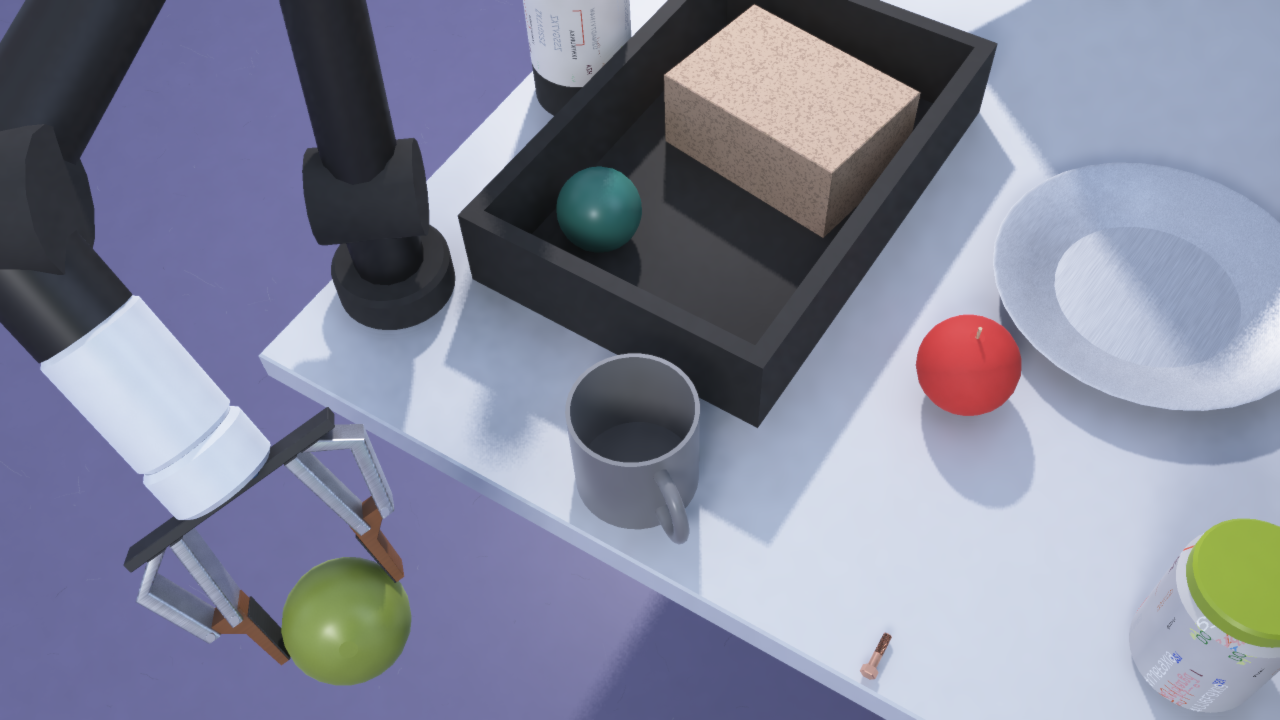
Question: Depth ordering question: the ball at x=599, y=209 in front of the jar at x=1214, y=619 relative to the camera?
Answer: no

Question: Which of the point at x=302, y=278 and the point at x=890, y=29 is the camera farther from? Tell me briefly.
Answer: The point at x=302, y=278.

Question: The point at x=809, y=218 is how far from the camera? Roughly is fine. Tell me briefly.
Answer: Around 945 millimeters.

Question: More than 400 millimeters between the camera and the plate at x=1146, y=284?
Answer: yes

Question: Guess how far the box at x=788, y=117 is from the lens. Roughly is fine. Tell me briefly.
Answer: Roughly 924 millimeters.

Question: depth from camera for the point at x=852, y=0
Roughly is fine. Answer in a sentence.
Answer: I'd say 1006 millimeters.

